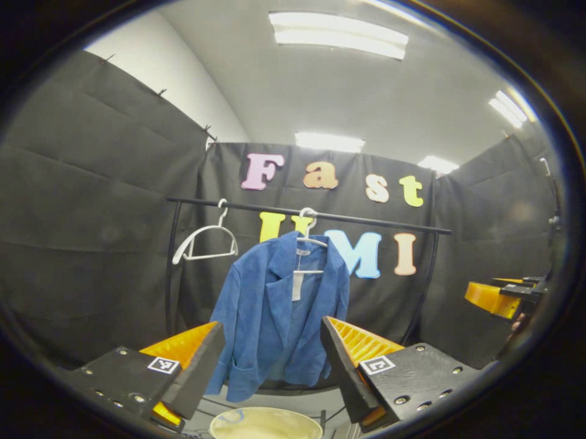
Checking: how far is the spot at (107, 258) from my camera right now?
Maybe 0.615 meters.
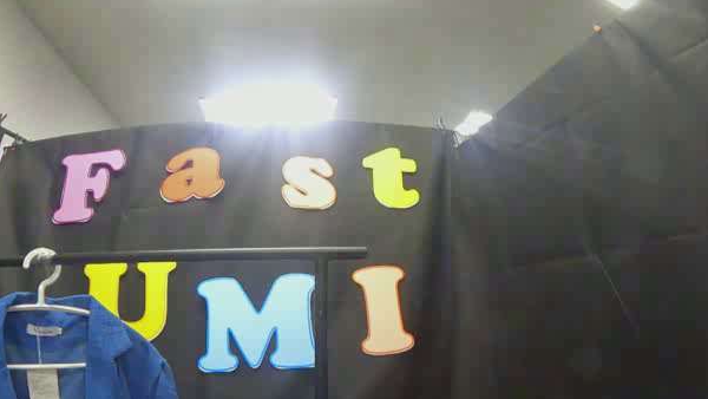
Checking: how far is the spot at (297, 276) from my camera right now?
Maybe 1.083 meters.
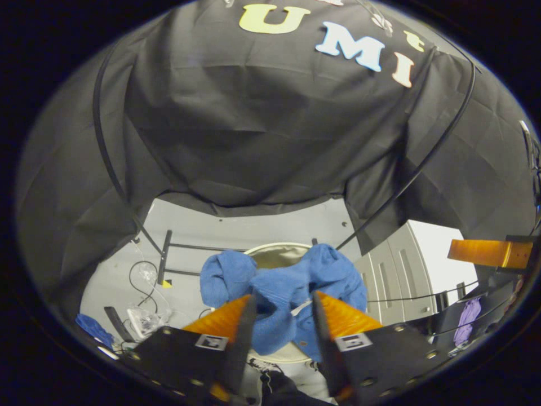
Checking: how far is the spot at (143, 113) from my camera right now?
Maybe 0.611 meters.
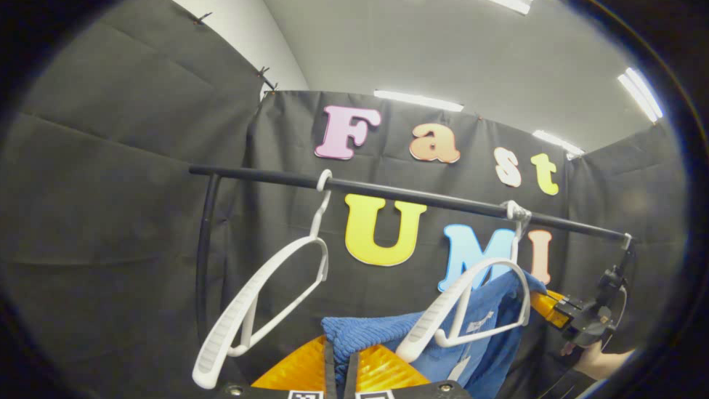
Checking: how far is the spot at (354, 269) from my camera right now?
Maybe 0.875 meters.
